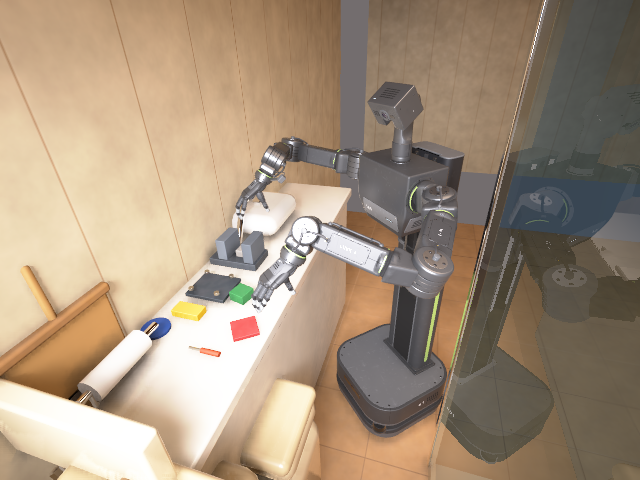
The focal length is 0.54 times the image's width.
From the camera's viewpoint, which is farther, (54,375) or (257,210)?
(257,210)

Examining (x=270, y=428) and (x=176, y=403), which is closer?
(x=176, y=403)

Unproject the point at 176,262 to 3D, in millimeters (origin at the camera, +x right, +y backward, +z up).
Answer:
(-504, -1229, -79)

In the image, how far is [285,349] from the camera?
1308 millimetres

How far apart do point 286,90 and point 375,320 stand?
150.7cm

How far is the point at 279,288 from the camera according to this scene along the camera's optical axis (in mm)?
1258

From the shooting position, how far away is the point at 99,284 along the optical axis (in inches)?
36.54

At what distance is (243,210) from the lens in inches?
47.19

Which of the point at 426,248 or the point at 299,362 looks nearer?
the point at 426,248

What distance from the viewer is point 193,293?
1212mm

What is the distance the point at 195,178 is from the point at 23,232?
23.53 inches

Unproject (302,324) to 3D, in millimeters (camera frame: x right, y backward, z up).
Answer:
(-74, -1484, -358)

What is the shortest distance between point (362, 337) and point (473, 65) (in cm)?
360.5

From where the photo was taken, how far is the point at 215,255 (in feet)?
4.597

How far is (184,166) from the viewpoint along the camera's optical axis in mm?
1205

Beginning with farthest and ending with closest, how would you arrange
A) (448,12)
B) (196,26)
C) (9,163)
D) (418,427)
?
(448,12) > (418,427) > (196,26) > (9,163)

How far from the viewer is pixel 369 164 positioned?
119.5 cm

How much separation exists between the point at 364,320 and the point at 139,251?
5.171ft

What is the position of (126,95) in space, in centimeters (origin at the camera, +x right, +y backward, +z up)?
(-52.0, -94.1, 38.8)

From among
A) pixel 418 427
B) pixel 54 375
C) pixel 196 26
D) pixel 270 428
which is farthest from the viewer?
pixel 418 427

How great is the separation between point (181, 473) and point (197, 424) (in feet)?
0.436

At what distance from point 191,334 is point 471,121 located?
4.256m

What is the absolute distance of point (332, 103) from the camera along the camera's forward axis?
9.409ft
